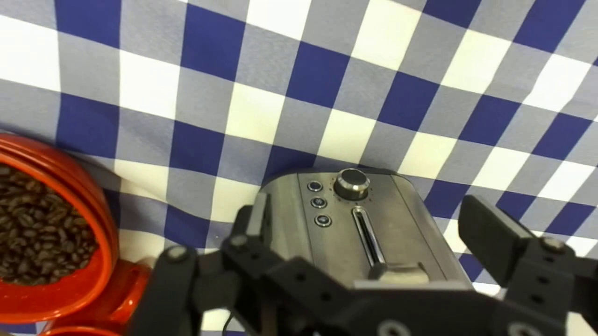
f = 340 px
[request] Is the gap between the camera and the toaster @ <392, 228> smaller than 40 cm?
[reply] Yes
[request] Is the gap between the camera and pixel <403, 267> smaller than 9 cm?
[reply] No
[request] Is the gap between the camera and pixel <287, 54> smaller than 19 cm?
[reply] No
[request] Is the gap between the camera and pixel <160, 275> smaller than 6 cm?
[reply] No
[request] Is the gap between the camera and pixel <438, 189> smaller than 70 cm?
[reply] Yes
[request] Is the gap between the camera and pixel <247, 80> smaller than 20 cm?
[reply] No
